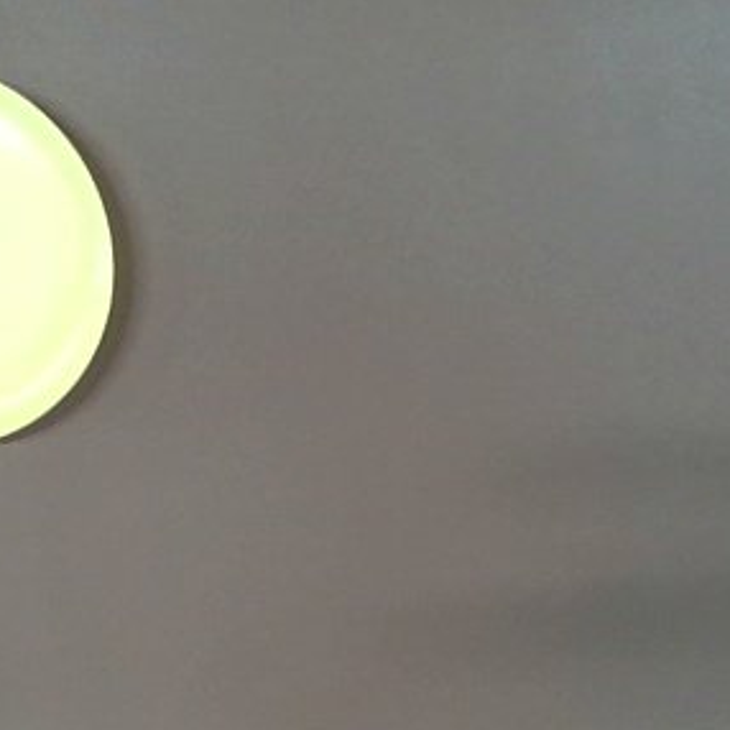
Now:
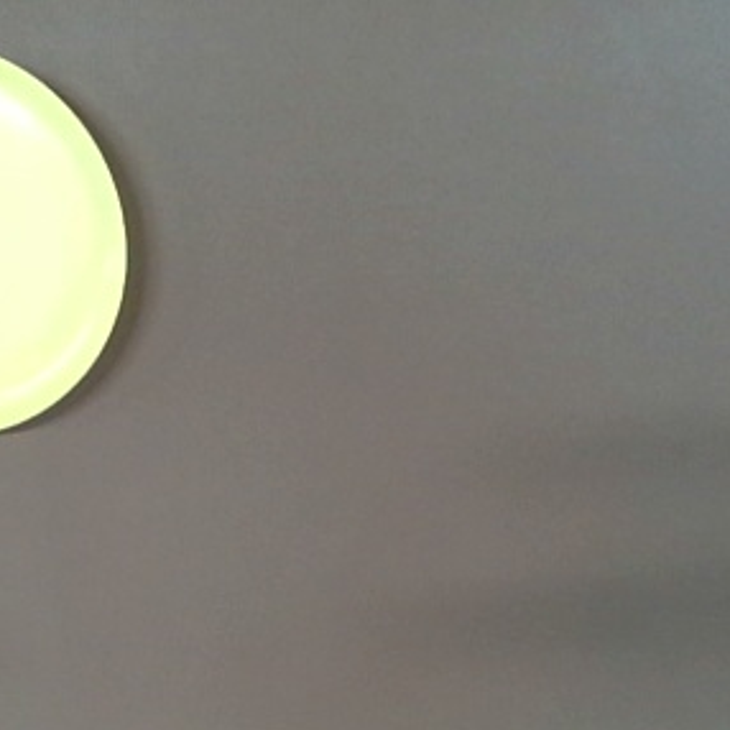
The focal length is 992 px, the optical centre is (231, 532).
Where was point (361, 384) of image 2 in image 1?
[345, 390]
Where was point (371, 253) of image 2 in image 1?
[353, 262]
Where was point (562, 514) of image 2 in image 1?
[547, 515]
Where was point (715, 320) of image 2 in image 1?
[693, 322]
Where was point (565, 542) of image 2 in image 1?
[550, 543]
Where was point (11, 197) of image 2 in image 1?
[0, 213]
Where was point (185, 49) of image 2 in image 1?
[167, 66]
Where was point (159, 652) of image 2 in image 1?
[152, 657]
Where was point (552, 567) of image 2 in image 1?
[538, 569]
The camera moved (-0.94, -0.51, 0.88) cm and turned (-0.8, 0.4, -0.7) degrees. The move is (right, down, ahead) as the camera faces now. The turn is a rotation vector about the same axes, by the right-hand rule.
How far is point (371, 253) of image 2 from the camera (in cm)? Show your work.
In image 1: (353, 262)
Lens distortion: small
Corrected for the turn = (353, 262) rotated by (0.8, -0.4, 0.7) degrees = (350, 249)
Shift in x = 350 - 371 = -21 px
Pixels from centre = 350 - 231 = 119 px
Depth = (focal length * move right - pixels from centre * move ahead) / shift = (992 * (-0.94) - 119 * 0.88) / (-21) = (-932.48 - 104.72) / (-21) = -1037.2 / (-21) = 49.4 cm
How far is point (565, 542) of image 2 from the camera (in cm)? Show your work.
In image 1: (550, 543)
Lens distortion: small
Corrected for the turn = (550, 543) rotated by (0.8, -0.4, 0.7) degrees = (542, 533)
Shift in x = 542 - 565 = -23 px
Pixels from centre = 542 - 231 = 311 px
Depth = (focal length * move right - pixels from centre * move ahead) / shift = (992 * (-0.94) - 311 * 0.88) / (-23) = (-932.48 - 273.68) / (-23) = -1206.16 / (-23) = 52.4 cm
